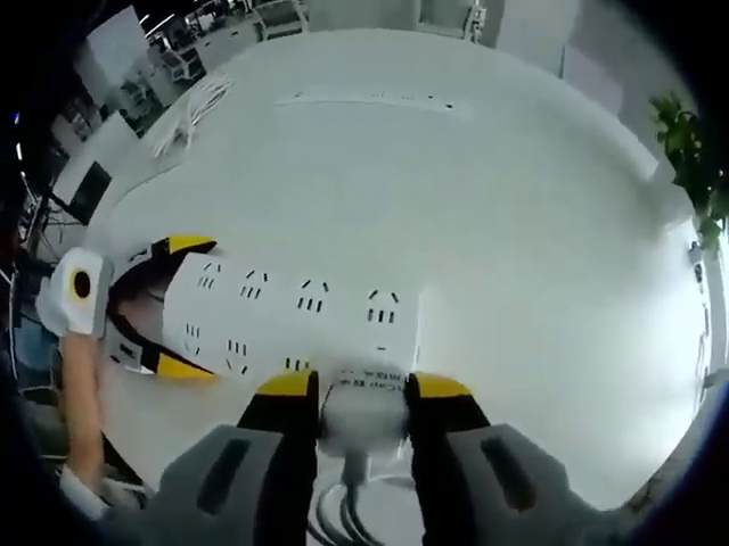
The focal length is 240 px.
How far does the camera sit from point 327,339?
141mm

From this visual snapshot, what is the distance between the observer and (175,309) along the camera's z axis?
152mm

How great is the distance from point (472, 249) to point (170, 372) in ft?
0.900

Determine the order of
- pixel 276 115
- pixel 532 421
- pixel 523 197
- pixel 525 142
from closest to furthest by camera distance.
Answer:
1. pixel 532 421
2. pixel 523 197
3. pixel 525 142
4. pixel 276 115

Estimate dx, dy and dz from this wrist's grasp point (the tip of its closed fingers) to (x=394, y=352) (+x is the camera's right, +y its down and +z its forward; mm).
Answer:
(7, -7, 8)

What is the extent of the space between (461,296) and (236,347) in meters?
0.170

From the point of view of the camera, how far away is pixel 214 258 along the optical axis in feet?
0.571

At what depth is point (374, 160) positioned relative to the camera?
22.7 cm

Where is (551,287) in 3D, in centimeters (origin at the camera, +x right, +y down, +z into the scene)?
(17.3, 1.5, 17.2)

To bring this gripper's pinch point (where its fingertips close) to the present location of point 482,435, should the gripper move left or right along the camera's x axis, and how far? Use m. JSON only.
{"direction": "right", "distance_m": 0.024}

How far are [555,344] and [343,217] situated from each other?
0.221 m

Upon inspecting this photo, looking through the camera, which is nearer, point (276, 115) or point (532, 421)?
point (532, 421)

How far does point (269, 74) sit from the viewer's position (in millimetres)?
351

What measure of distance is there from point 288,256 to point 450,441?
0.176 m

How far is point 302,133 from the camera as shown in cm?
25.2

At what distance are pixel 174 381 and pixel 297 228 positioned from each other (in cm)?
19.2

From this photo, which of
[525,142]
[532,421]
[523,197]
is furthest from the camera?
[525,142]

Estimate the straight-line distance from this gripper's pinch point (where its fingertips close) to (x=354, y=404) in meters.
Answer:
0.053

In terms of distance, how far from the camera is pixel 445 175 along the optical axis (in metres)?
0.217

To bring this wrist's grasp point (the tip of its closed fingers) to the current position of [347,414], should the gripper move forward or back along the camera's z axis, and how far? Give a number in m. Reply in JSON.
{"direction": "back", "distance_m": 0.051}

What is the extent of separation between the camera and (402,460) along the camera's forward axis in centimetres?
13.4

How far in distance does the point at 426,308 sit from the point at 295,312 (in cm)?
9.4

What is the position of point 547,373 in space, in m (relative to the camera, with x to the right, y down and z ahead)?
(0.155, 0.087, 0.145)

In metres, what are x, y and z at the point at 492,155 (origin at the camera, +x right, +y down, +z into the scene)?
(0.151, -0.136, 0.229)

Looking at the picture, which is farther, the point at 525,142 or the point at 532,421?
the point at 525,142

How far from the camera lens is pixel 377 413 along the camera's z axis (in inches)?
3.01

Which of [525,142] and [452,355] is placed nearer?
[452,355]
